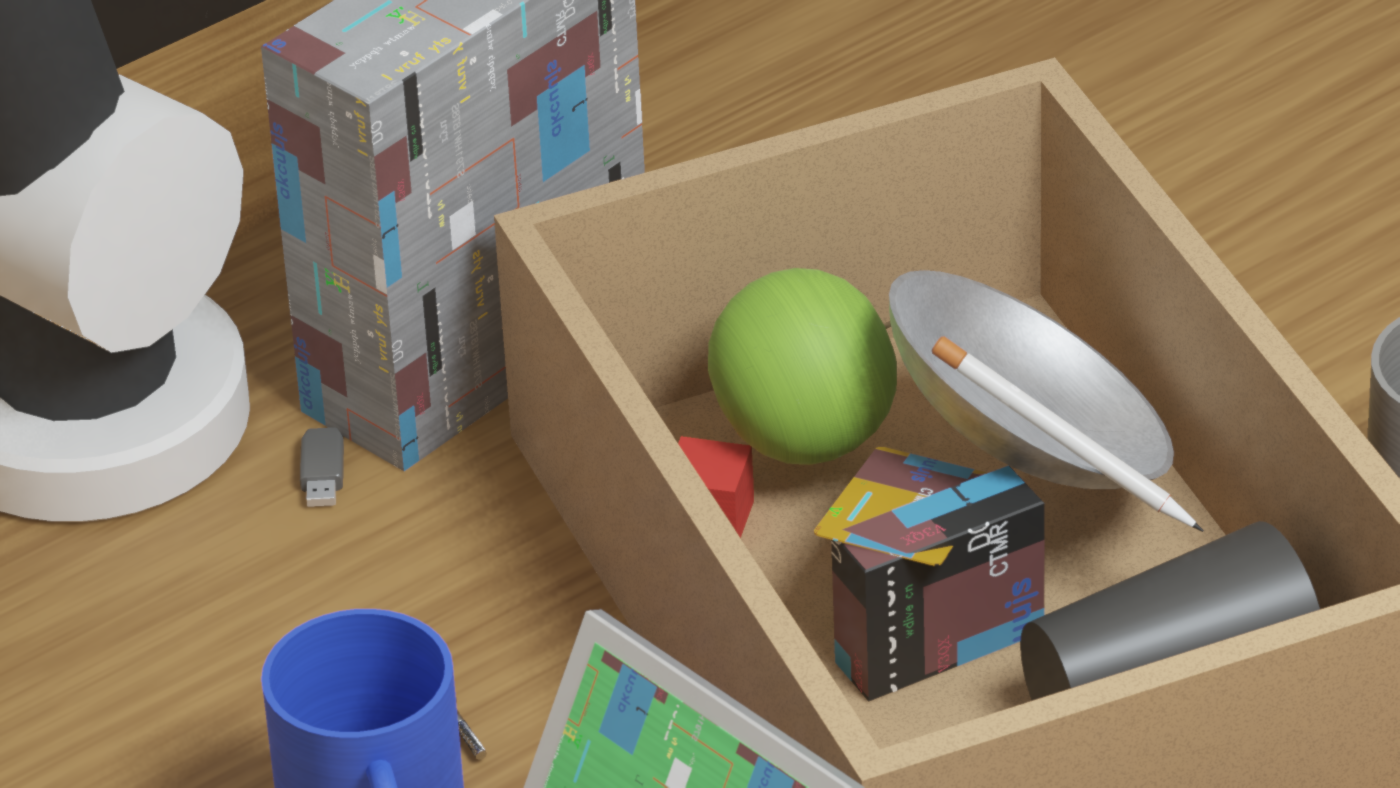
Question: What's the distance between the box @ 427,189 and the spot at 1199,42 in cm? Leave out the unit.
Answer: 46

Question: what depth is the plug @ 321,465 at
[cm] Leave out the unit.
Answer: 234

Question: Tell me the distance between the camera and the box @ 427,189. [cm] Leave out the unit.
Answer: 228

Question: Say which is more distant from the camera: the spot at 1199,42 or the spot at 1364,690.
Answer: spot at 1199,42

